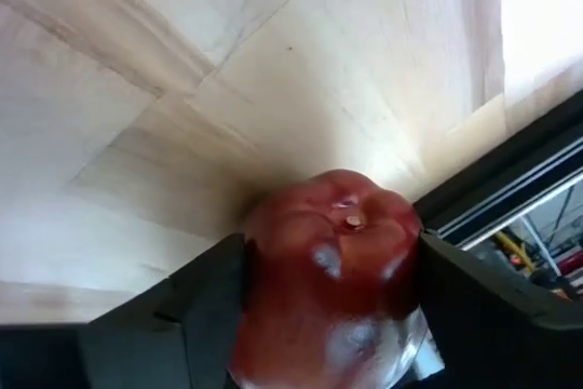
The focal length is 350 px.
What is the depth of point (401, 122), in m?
0.139
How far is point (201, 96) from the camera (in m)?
0.095
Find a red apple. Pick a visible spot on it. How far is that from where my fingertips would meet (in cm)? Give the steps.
Where the fingertips would meet: at (339, 250), depth ≈ 10.9 cm
Red apple: at (328, 275), depth ≈ 9.0 cm
Ahead = object depth - fingertip depth = 9.0 - 10.9 = -1.9 cm
Right of the fingertips ≈ -0.5 cm
Down from the fingertips ≈ 0.3 cm
Total distance = √(ahead² + right² + down²) = √((-1.9)² + (-0.5)² + 0.3²) = 2.0 cm
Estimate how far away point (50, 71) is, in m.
0.075
